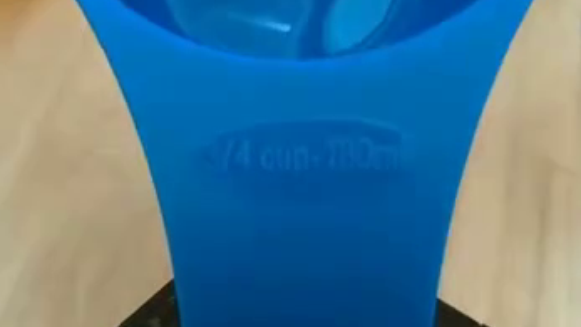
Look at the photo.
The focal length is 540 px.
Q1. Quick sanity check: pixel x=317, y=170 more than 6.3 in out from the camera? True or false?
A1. false

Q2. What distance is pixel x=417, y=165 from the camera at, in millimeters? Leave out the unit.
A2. 66

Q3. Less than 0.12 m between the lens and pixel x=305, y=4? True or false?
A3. true

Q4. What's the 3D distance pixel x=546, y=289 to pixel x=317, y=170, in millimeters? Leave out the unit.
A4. 245

